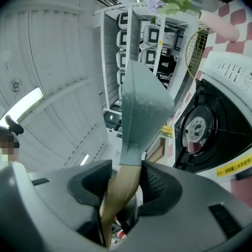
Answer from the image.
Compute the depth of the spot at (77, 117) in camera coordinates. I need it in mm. Depth: 2078 mm.
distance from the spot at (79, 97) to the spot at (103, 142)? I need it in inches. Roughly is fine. roughly 121 in
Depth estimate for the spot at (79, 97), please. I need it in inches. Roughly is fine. Roughly 74 in.
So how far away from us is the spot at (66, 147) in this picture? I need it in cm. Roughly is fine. Maybe 189 cm.
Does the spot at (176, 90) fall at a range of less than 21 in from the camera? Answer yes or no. no
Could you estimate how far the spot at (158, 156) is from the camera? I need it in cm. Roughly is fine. The camera is 236 cm from the spot at (158, 156).
